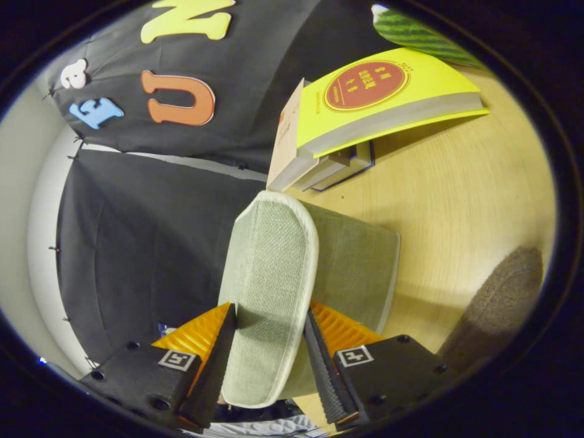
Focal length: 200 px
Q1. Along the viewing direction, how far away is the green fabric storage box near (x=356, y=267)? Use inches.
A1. 6.3

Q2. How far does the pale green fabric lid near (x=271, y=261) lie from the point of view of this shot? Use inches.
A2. 4.4

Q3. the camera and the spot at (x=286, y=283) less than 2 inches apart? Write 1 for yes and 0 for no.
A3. 0

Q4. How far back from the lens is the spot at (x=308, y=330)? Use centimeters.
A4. 9.3

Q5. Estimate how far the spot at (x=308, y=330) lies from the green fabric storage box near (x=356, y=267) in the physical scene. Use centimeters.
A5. 8.5

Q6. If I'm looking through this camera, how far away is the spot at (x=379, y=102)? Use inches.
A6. 6.1

